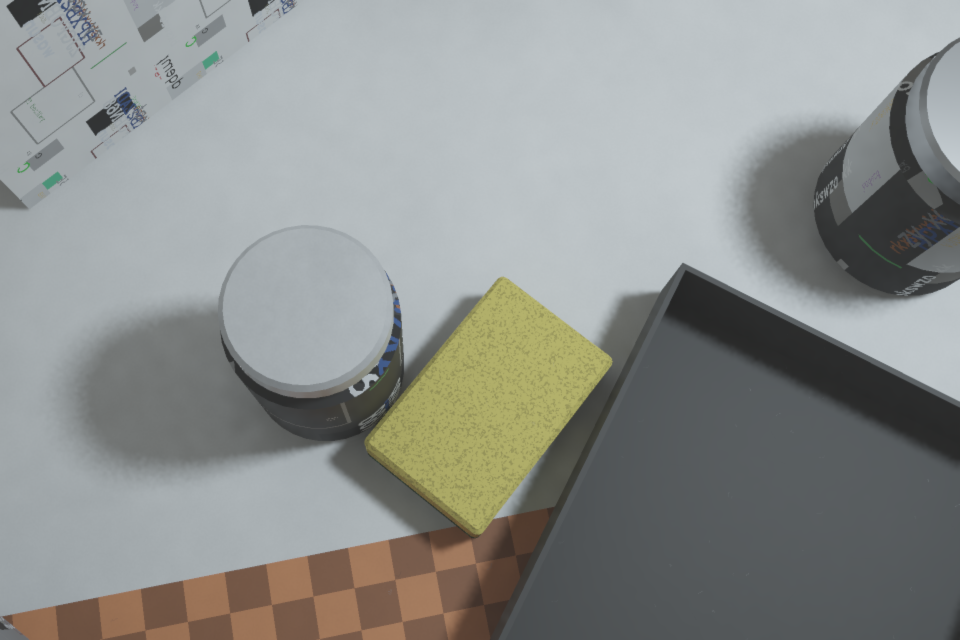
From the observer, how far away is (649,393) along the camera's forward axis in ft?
1.482

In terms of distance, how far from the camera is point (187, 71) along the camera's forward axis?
46.9cm

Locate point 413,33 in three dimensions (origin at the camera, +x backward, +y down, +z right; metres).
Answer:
(-0.495, -0.136, -0.032)

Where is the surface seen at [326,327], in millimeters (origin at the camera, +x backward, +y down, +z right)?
(-353, 3, -52)

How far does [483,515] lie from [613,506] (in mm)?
61

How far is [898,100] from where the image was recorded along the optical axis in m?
0.401

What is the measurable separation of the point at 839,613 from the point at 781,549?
3.4 centimetres

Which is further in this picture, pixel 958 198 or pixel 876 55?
pixel 876 55

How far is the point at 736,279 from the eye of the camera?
1.547ft

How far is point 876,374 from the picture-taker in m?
0.430

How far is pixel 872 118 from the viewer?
42.5 cm

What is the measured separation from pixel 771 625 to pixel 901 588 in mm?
58

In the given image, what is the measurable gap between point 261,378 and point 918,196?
0.824ft

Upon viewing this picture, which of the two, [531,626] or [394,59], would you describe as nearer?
[531,626]

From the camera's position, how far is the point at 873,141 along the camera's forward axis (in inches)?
16.30

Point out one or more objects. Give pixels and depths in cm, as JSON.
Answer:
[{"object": "jar", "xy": [314, 331], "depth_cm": 35.3}]

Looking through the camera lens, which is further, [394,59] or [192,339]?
[394,59]

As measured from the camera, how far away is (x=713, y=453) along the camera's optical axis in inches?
17.58
